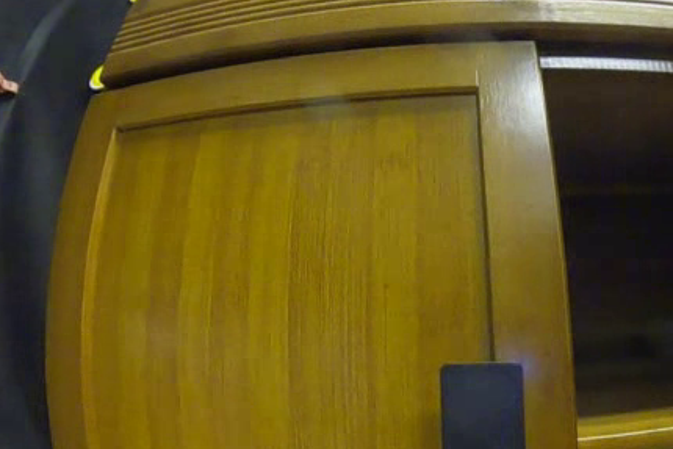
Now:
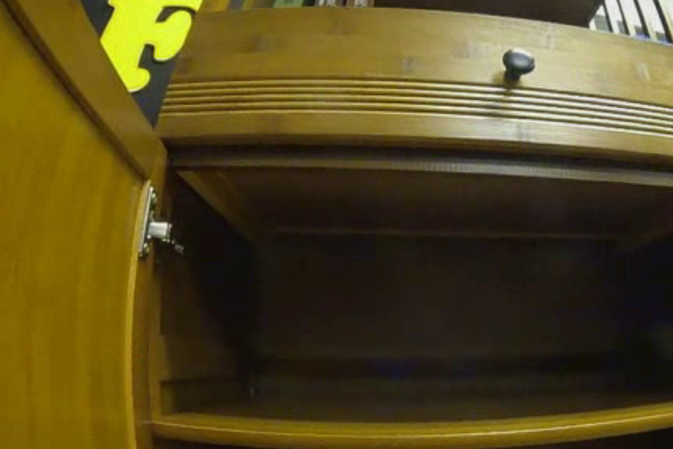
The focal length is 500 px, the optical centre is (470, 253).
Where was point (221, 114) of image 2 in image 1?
[171, 41]
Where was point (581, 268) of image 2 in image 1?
[668, 231]
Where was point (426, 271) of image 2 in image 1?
hidden
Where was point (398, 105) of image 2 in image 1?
out of view
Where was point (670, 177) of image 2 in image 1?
out of view
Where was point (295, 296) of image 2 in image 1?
hidden
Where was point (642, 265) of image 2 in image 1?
out of view
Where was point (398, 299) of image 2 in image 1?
hidden
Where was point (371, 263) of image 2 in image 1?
hidden
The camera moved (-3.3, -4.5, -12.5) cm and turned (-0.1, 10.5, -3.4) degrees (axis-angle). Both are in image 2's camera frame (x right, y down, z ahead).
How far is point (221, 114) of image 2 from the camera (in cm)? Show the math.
Match in image 1: (171, 41)
Lens distortion: too large to triangulate
Depth ≈ 33.8 cm
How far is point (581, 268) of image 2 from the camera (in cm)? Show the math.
Match in image 1: (668, 231)
Lens distortion: too large to triangulate
Depth ≈ 73.3 cm
